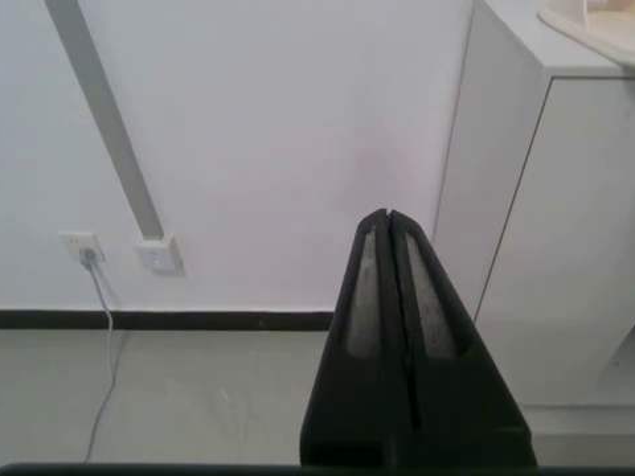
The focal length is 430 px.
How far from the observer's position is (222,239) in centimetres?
97.7

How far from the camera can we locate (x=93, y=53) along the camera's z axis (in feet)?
2.372

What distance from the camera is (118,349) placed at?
3.753 ft

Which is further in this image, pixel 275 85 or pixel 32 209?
pixel 32 209

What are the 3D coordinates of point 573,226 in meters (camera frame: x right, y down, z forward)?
(0.335, -0.015, 0.530)

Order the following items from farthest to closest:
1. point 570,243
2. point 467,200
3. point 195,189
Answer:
1. point 195,189
2. point 467,200
3. point 570,243

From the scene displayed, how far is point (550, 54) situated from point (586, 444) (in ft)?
3.114

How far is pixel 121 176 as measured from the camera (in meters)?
0.853

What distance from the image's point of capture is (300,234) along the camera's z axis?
3.143 feet

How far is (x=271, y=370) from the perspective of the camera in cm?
109.1

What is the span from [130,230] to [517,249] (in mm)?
792

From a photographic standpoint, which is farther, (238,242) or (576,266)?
(238,242)

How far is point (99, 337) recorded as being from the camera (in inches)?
45.99

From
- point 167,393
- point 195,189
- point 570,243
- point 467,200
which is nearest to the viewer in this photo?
point 570,243

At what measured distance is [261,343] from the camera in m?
1.143

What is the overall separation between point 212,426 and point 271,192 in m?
0.566

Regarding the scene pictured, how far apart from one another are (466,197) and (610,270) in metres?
0.238

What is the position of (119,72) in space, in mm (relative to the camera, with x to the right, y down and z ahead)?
(-331, -279, 745)

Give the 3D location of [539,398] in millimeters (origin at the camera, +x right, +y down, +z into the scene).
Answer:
(466, 339, 852)

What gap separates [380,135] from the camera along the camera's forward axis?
79.9 centimetres

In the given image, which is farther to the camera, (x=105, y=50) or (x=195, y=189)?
(x=195, y=189)

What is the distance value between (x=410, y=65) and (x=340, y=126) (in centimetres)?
16.3

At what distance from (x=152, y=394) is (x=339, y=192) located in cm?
67.5
